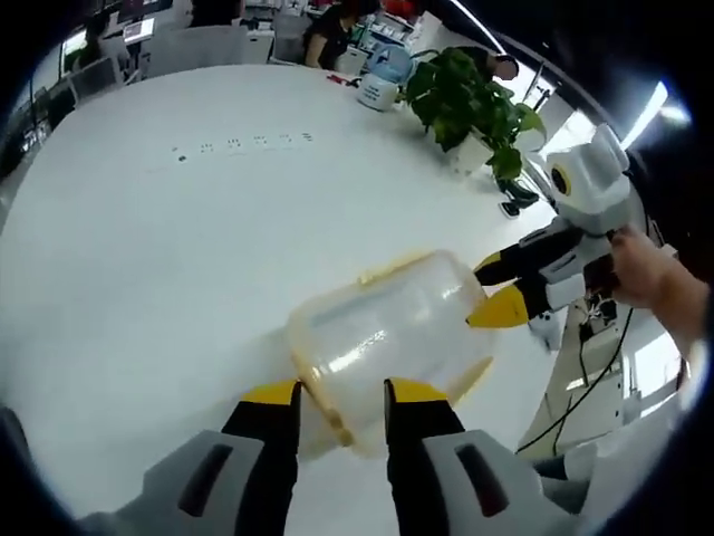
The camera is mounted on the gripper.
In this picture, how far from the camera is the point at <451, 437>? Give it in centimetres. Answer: Maybe 6.0 cm.
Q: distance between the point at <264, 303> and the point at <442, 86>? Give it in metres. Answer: About 0.545 m apart.
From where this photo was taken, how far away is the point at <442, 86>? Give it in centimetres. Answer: The depth is 37.5 cm.
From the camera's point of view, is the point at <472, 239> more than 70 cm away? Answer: no
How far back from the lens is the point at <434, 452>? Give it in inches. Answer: Looks like 2.1 in.
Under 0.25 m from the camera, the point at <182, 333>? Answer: yes
